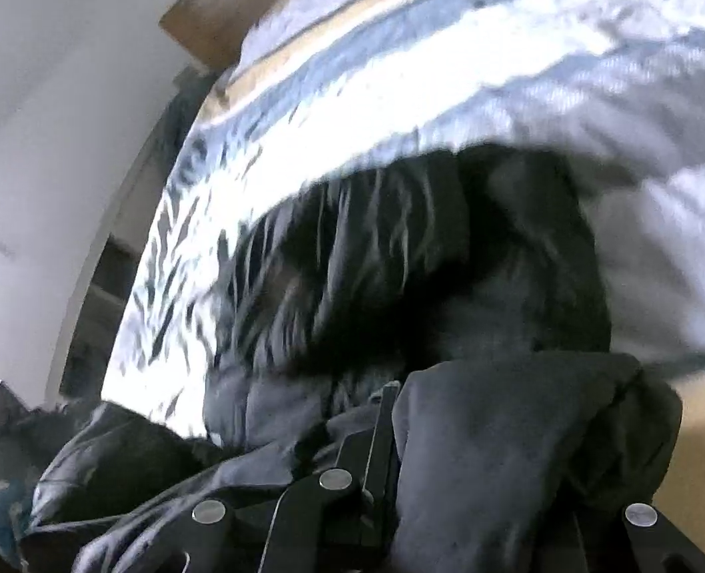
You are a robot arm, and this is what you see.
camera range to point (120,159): 175.6 centimeters
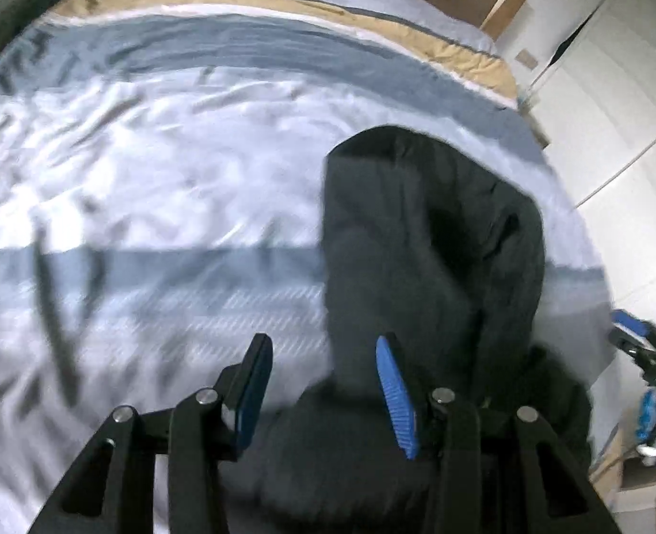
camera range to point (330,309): 23.4 centimeters
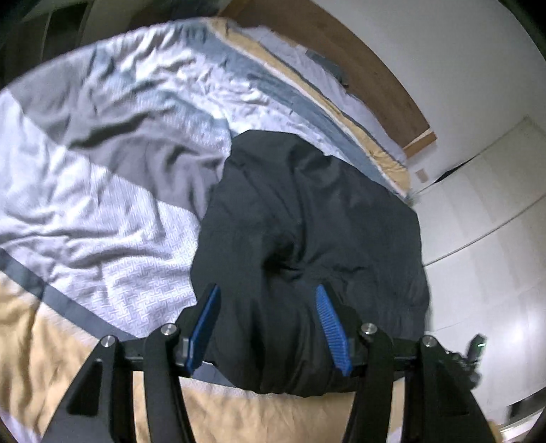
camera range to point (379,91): 124.5 centimeters
